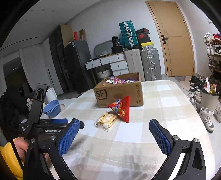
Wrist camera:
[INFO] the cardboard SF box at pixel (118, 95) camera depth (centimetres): 33.2
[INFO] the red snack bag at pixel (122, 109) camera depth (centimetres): 26.9
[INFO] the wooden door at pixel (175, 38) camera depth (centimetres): 132.9
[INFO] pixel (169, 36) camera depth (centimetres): 136.3
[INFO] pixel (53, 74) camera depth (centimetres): 250.4
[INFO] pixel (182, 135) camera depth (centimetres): 14.9
